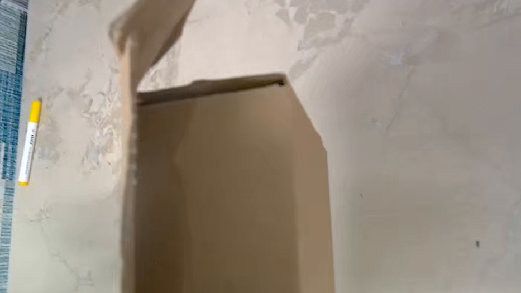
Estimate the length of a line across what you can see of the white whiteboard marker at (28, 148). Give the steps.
Real size ~ 14.1 cm
Opposite edges: (22, 185), (37, 101)
Apparent size = sqrt((37 - 22)**2 + (185 - 101)**2) = 85 px
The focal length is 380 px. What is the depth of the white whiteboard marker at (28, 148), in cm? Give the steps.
Distance from the camera = focal length * real size / apparent size = 380 * 14.1 / 85 = 63.0 cm
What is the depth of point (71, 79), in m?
0.61
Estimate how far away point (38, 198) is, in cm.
62.8
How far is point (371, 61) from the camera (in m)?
0.30
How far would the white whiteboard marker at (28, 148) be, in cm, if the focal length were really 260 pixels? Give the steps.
Distance from the camera = focal length * real size / apparent size = 260 * 14.1 / 85 = 43.1 cm
